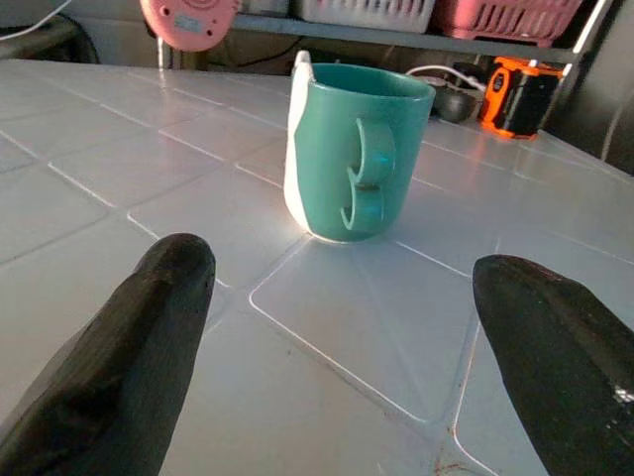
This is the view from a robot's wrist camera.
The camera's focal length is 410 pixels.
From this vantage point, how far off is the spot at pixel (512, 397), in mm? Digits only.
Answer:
83
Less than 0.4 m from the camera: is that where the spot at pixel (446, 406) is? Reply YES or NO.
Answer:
YES.
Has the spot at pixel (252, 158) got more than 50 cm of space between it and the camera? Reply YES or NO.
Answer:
NO.
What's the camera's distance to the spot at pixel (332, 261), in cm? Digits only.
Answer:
23.5
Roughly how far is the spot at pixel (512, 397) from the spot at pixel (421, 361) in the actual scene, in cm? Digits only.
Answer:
9.9
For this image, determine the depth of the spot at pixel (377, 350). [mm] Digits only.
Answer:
181
